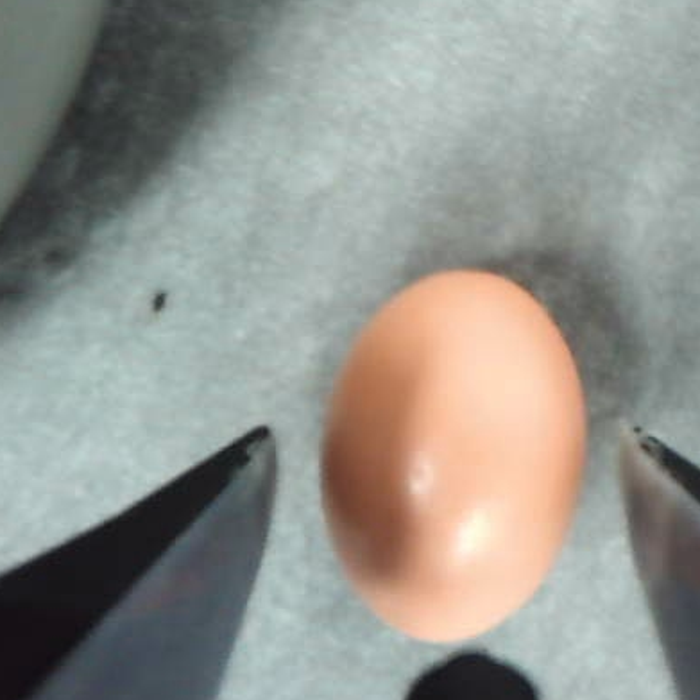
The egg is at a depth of 11.8 centimeters.
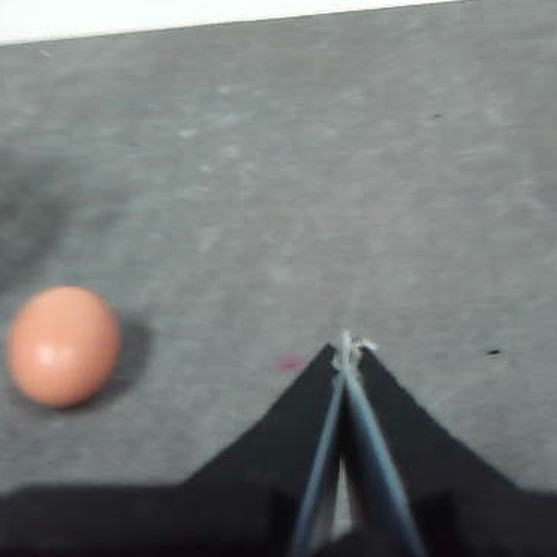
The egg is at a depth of 27.2 centimeters.
